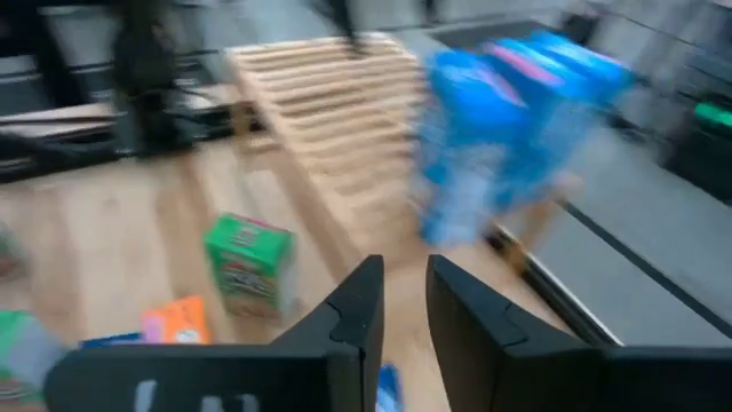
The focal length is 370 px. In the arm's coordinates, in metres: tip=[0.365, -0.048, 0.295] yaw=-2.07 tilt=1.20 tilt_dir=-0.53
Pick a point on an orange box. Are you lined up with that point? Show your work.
Orange box: pixel (174, 324)
Going straight down, the gripper lands: below the picture
Error right in the picture ≈ -0.142 m
Error up in the picture ≈ 0.075 m
Picture right, in the arm's axes = (cos(yaw), sin(yaw)) = (cos(-2.07), sin(-2.07)) = (-0.479, -0.878)
Picture up, in the arm's axes = (-sin(yaw), cos(yaw)) = (0.878, -0.479)
Move = error right * picture right + error up * picture up = -0.142 * (-0.479, -0.878) + 0.075 * (0.878, -0.479) = (0.134, 0.089) m
Goal = tip + move = (0.365, -0.048) + (0.134, 0.089) = (0.499, 0.041) m
Length of the move = sqrt(0.134^2 + 0.089^2) = 0.161 m
Lined up (within 0.02 m)? 0.161 >= 0.02, so no
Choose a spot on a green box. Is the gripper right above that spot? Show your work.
Green box: pixel (249, 246)
Going straight down, the gripper lands: below the picture
Error right in the picture ≈ -0.105 m
Error up in the picture ≈ 0.153 m
Picture right, in the arm's axes = (cos(yaw), sin(yaw)) = (cos(-2.07), sin(-2.07)) = (-0.479, -0.878)
Picture up, in the arm's axes = (-sin(yaw), cos(yaw)) = (0.878, -0.479)
Move = error right * picture right + error up * picture up = -0.105 * (-0.479, -0.878) + 0.153 * (0.878, -0.479) = (0.185, 0.019) m
Goal = tip + move = (0.365, -0.048) + (0.185, 0.019) = (0.550, -0.029) m
Length of the move = sqrt(0.185^2 + 0.019^2) = 0.186 m
Lined up (within 0.02 m)? 0.186 >= 0.02, so no
